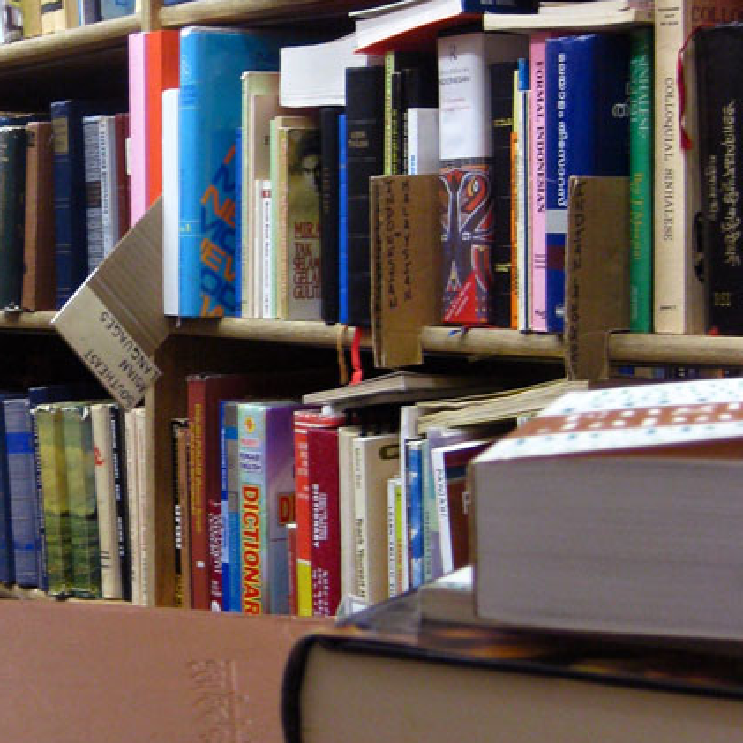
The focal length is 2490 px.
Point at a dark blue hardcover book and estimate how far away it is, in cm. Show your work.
Pixel: (583, 136)
Edge pixels: (551, 330), (597, 34)
Span in the image = sqrt((597 - 551)^2 + (330 - 34)^2) = 300 px
Real span: about 22.0 cm
Depth = focal length * real span / span in the image = 2490 * 22.0 / 300 = 182.6 cm
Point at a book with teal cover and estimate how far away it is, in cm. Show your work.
Pixel: (214, 163)
Edge pixels: (203, 315), (221, 29)
Span in the image = sqrt((221 - 203)^2 + (315 - 29)^2) = 287 px
Real span: about 25.2 cm
Depth = focal length * real span / span in the image = 2490 * 25.2 / 287 = 218.6 cm
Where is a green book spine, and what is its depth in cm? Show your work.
Pixel: (643, 177)
Edge pixels: (643, 32), (643, 329)
Span in the image = 329 - 32 = 297 px
Real span: about 21.6 cm
Depth = focal length * real span / span in the image = 2490 * 21.6 / 297 = 181.1 cm
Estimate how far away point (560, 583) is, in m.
1.266
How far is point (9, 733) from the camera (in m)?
1.454
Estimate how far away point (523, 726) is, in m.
1.260
